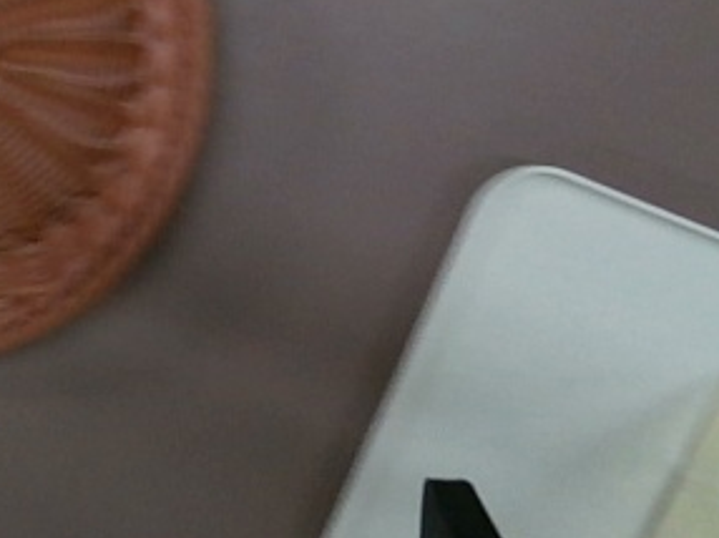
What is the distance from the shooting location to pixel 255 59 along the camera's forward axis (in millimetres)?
467

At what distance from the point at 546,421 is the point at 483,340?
5.2cm

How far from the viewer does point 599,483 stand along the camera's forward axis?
1.712 feet

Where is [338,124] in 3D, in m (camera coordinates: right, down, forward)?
(-0.011, -0.071, 0.477)

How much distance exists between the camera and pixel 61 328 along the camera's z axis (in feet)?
1.616

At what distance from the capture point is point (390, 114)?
477mm

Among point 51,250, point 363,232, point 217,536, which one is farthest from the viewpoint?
point 217,536

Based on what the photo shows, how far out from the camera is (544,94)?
1.572 ft

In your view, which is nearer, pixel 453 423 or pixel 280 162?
pixel 280 162

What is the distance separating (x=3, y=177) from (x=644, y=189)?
1.025ft

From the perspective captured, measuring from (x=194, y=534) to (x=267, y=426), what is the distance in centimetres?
7.2

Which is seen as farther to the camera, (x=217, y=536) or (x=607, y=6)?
(x=217, y=536)

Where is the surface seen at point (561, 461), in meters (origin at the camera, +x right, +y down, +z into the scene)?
(0.099, 0.095, 0.518)

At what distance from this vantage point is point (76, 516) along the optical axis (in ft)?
1.692

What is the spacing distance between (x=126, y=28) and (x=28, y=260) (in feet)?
0.400

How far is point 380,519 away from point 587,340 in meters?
0.138

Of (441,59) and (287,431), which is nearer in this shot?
(441,59)

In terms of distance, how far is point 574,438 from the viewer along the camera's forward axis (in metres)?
0.516

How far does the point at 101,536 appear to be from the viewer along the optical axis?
519mm

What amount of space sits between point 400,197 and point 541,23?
106 millimetres

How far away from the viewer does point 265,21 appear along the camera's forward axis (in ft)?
1.522

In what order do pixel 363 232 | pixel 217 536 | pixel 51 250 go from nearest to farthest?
1. pixel 51 250
2. pixel 363 232
3. pixel 217 536

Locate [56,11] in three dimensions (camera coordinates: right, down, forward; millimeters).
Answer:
(-145, -124, 447)
